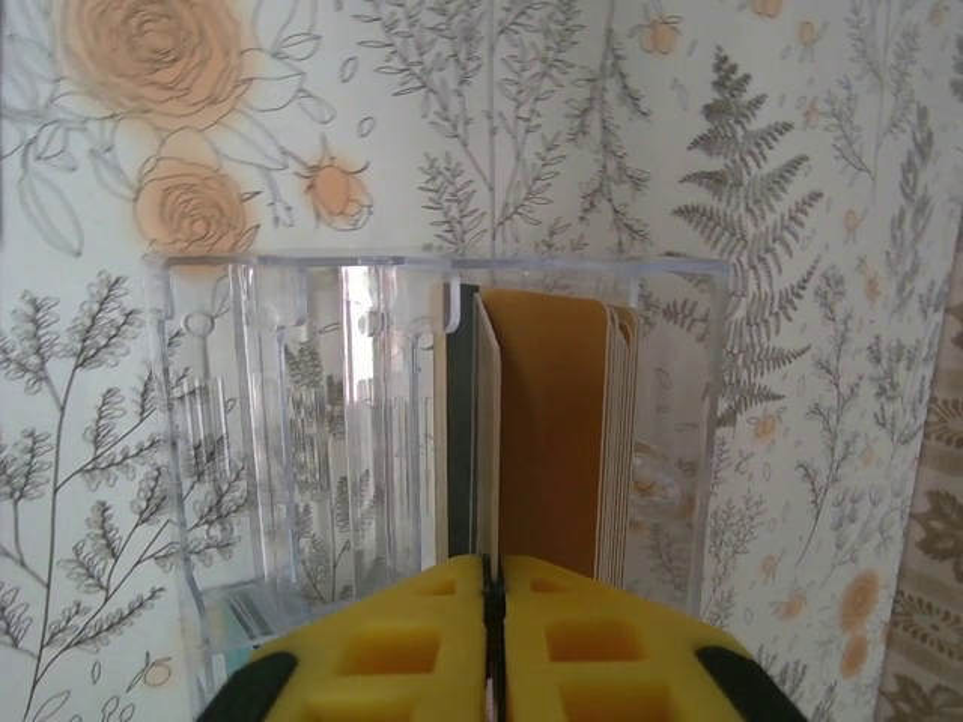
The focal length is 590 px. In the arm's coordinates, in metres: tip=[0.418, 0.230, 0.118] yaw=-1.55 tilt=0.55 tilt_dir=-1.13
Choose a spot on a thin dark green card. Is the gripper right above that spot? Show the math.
Thin dark green card: at (461, 436)
Where the gripper would land: (326, 415)
Offset right in the image ~ 0.011 m
Offset up in the image ~ 0.013 m (as if seen from straight overhead; perspective puts the point's pixel below the landing spot)
Image right, in the arm's axes = (cos(yaw), sin(yaw)) = (cos(-1.55), sin(-1.55)) = (0.021, -1.000)
Image up, in the arm's axes = (-sin(yaw), cos(yaw)) = (1.000, 0.021)
Move = offset right * image right + offset up * image up = 0.011 * (0.021, -1.000) + 0.013 * (1.000, 0.021) = (0.013, -0.011) m
Goal = tip + move = (0.418, 0.230) + (0.013, -0.011) = (0.431, 0.219) m
Length of the move = sqrt(0.013**2 + (-0.011)**2) = 0.017 m
Lined up (within 0.02 m)? 0.017 < 0.02, so yes
